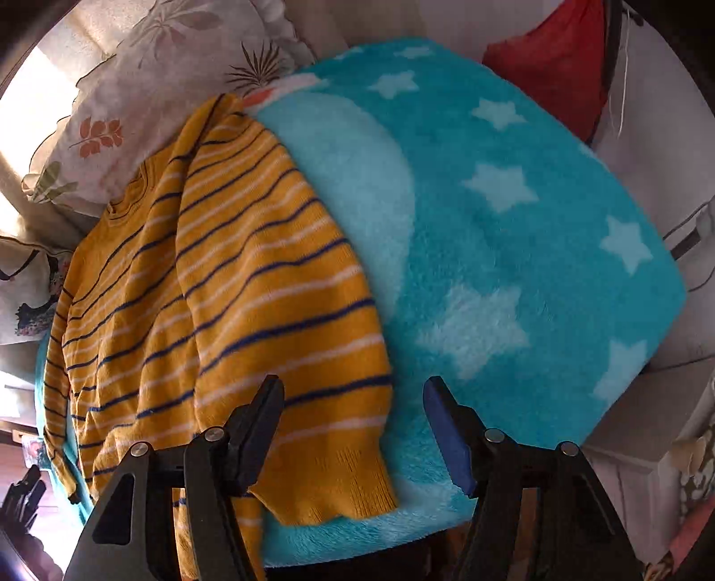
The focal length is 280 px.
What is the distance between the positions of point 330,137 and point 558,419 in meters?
0.26

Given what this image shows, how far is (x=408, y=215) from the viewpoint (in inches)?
6.38

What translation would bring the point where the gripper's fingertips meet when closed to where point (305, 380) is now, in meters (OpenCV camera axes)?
(-0.025, 0.001, 0.006)

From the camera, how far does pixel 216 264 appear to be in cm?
18.1

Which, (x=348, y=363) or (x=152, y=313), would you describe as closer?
(x=348, y=363)

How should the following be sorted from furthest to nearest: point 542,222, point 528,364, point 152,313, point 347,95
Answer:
point 347,95 > point 152,313 > point 542,222 > point 528,364

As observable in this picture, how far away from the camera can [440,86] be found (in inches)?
7.94

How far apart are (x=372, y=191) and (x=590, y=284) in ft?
0.51

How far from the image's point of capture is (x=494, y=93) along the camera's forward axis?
0.614 ft

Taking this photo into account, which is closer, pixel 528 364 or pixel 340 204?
pixel 528 364

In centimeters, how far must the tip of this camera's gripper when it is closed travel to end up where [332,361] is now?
1.7

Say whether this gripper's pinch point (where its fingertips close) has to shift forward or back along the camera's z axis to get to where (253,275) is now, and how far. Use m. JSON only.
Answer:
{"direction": "forward", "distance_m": 0.026}

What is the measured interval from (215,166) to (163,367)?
7.30 inches

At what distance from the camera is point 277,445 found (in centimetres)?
12.5

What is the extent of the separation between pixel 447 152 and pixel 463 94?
0.332 ft

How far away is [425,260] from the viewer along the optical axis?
0.15 m

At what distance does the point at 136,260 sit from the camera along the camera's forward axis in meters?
0.19

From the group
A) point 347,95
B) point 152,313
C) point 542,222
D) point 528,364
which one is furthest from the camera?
point 347,95

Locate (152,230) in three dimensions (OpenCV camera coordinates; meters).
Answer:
(-0.184, -0.070, 0.196)

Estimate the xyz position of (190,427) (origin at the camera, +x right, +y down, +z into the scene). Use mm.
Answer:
(-111, 82, 150)

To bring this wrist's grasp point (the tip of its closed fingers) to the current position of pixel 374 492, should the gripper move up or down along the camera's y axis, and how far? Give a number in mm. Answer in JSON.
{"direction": "down", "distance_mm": 56}

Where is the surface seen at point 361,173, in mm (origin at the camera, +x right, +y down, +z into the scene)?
(6, -95, 180)

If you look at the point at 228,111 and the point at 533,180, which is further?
the point at 228,111

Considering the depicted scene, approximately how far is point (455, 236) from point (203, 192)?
0.690 ft

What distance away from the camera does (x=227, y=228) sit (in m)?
0.19

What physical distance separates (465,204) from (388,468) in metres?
0.16

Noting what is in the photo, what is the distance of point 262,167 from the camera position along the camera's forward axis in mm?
199
